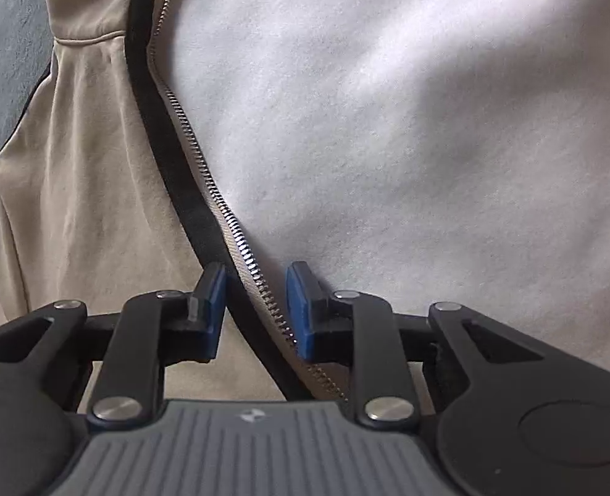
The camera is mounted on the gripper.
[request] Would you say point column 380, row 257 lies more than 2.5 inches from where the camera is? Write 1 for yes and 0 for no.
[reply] 1
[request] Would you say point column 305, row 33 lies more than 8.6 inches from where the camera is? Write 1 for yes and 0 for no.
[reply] 0
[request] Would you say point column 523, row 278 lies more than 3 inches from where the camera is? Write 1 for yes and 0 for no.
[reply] 1
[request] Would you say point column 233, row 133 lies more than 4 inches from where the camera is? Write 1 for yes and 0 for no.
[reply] 1
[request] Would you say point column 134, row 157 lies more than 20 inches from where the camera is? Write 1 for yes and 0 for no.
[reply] 0
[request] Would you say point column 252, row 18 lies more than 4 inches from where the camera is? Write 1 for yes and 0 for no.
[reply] 1
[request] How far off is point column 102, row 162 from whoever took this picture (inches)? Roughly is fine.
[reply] 9 inches
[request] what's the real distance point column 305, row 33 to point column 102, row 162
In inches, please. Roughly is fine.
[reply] 5 inches
